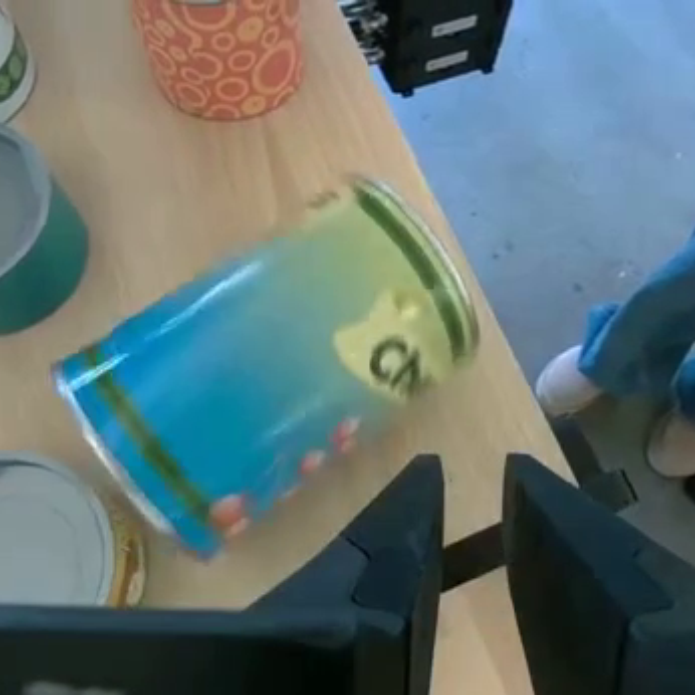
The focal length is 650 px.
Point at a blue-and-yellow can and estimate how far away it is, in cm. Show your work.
Position in the image: (238, 382)
Edge pixels: (113, 473), (444, 252)
Size in pixels = sqrt((444 - 113)^2 + (473 - 252)^2) = 398 px
Physical size: about 10.2 cm
Distance from the camera = focal length * physical size / size in pixels = 650 * 10.2 / 398 = 16.7 cm
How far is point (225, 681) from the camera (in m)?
0.036
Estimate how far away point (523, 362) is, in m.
1.170
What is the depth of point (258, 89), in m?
0.247
